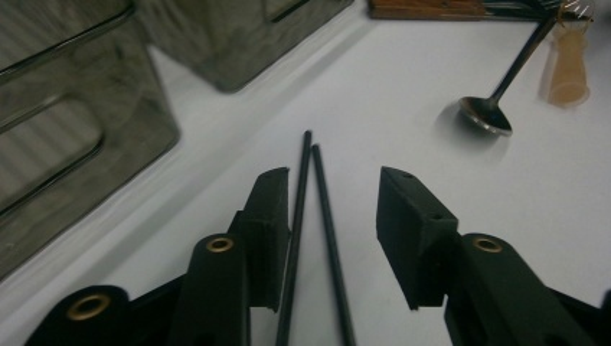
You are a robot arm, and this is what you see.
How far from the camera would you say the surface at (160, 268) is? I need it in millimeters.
The depth is 141 millimeters.
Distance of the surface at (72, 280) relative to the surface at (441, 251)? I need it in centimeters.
Just about 15.0 centimeters.
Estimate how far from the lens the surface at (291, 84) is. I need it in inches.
That's 8.0 inches.
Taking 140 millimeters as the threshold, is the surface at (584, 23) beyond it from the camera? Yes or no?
Yes.
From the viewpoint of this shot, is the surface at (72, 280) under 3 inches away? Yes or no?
No.
